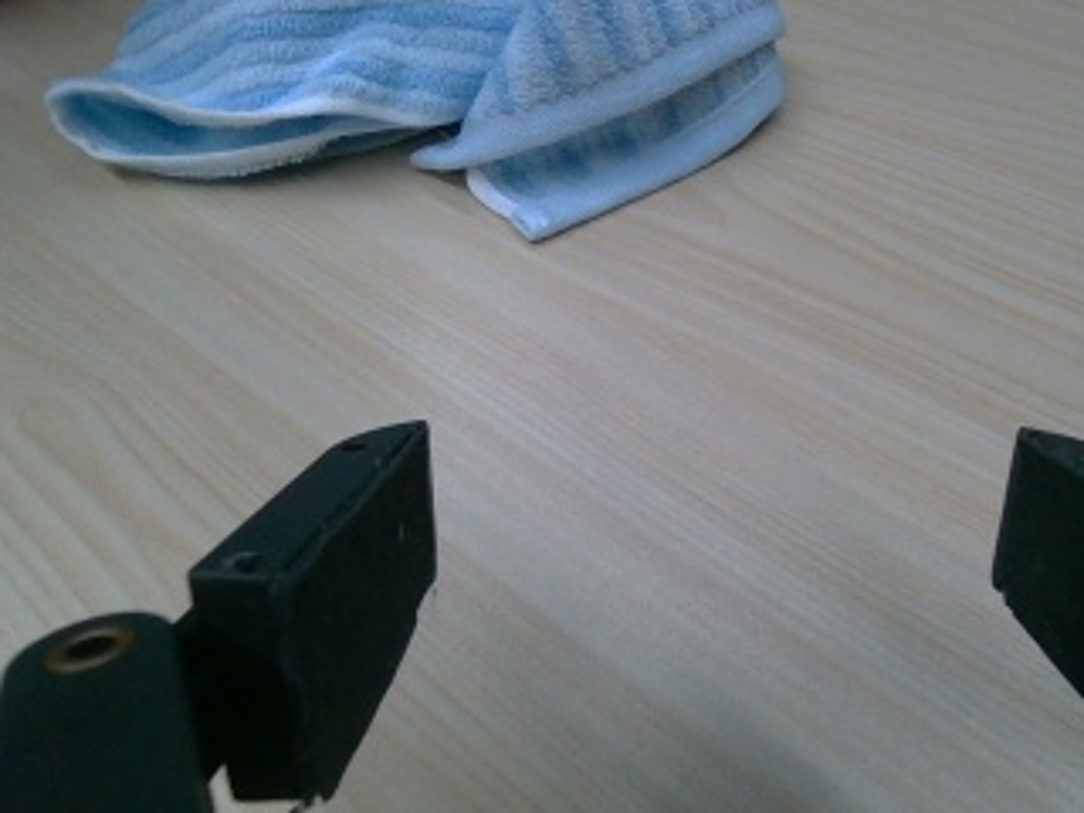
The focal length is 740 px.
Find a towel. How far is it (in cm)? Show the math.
Position in the image: (435, 76)
Edges: (55, 120), (763, 120)
Apparent size = 763 - 55 = 708 px
Actual size ≈ 21.9 cm
Distance = focal length * actual size / apparent size = 740 * 21.9 / 708 = 22.9 cm
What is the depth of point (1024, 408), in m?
0.186
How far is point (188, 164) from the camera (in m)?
0.223
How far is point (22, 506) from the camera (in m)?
0.158
